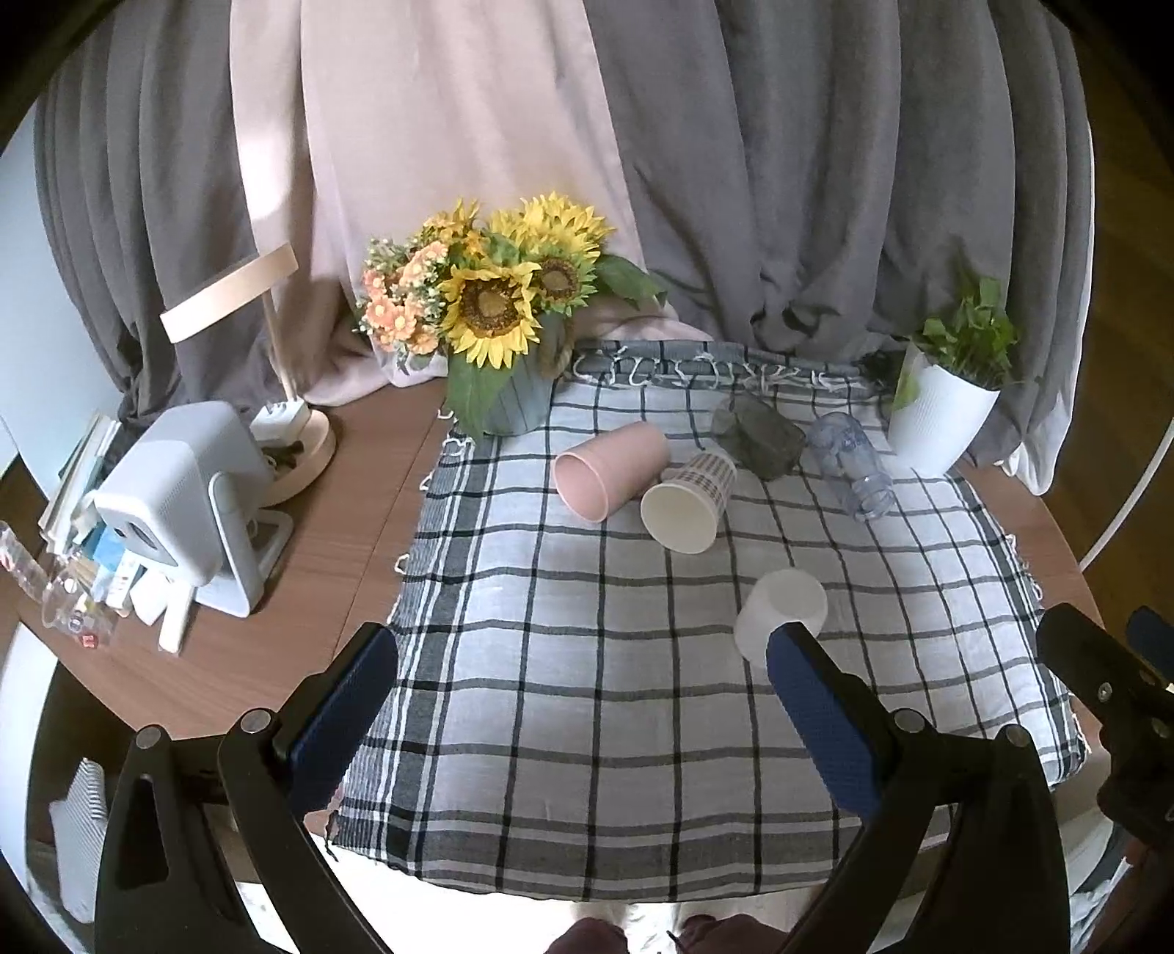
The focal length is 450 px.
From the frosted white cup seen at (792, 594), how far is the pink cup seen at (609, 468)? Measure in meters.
0.191 meters
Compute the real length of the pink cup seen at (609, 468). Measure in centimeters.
11.8 centimeters
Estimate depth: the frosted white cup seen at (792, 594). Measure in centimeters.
30.2 centimeters
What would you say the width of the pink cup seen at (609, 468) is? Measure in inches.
2.6 inches
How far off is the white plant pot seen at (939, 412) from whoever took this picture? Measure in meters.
0.404 meters
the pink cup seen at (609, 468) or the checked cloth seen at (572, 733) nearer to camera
the checked cloth
